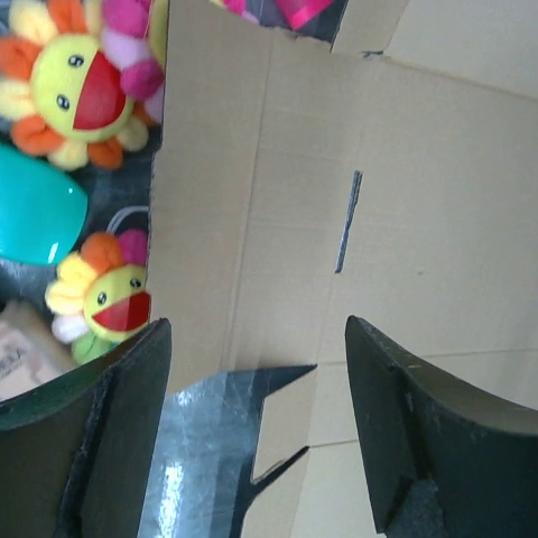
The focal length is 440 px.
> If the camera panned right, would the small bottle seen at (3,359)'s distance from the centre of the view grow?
yes
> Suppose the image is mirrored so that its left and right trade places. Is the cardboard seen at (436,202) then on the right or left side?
left
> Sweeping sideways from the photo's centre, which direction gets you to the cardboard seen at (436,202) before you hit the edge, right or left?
right
